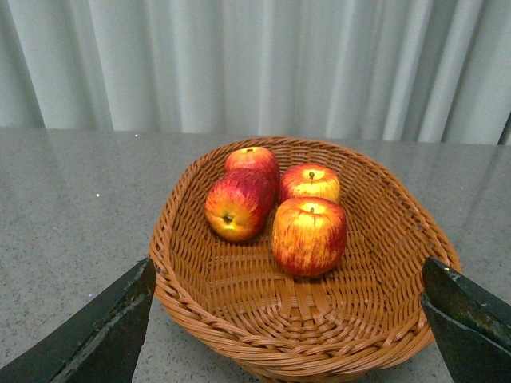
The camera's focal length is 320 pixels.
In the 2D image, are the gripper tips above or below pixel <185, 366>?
above

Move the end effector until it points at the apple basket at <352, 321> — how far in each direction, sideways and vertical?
6.7 cm right, then 13.9 cm down

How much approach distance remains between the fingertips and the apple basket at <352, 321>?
8.8 cm

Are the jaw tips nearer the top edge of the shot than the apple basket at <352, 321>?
yes

